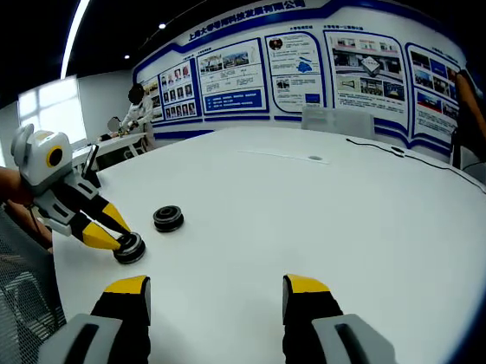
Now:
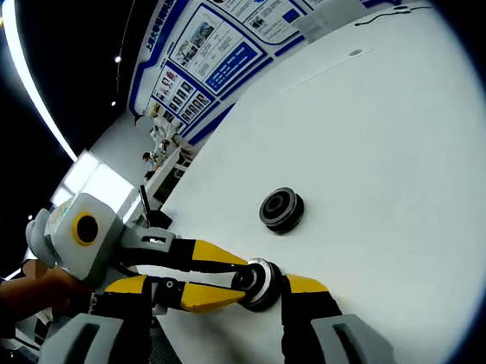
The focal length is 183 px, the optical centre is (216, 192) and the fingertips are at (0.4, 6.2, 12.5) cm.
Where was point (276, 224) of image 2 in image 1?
[159, 222]
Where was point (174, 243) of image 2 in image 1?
[96, 197]
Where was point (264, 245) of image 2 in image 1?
[145, 230]
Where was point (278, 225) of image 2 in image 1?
[159, 224]
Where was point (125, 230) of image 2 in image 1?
[71, 172]
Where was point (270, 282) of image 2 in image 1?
[136, 247]
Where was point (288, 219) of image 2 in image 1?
[166, 224]
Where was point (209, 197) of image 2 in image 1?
[135, 186]
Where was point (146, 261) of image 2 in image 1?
[73, 198]
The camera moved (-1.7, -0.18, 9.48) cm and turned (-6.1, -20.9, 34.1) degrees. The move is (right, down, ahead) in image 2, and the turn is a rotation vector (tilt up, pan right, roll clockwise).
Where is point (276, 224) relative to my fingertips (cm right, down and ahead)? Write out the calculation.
In image 1: (159, 222)
Lens distortion: too large to triangulate
Depth by eye ≈ 15.3 cm
Right of the camera ≈ 5.3 cm
Down from the camera ≈ 2.8 cm
Offset = (right, down, depth) - fingertips = (5.3, 2.8, 15.3) - (0.4, 6.2, 12.5) = (4.9, -3.4, 2.8) cm
Is that point where the fingertips would close? no
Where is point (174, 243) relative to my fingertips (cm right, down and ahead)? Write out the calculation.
In image 1: (96, 197)
Lens distortion: too large to triangulate
Depth by eye ≈ 15.6 cm
Right of the camera ≈ -3.7 cm
Down from the camera ≈ 4.6 cm
Offset = (right, down, depth) - fingertips = (-3.7, 4.6, 15.6) - (0.4, 6.2, 12.5) = (-4.1, -1.6, 3.1) cm
Is that point where the fingertips would close? no
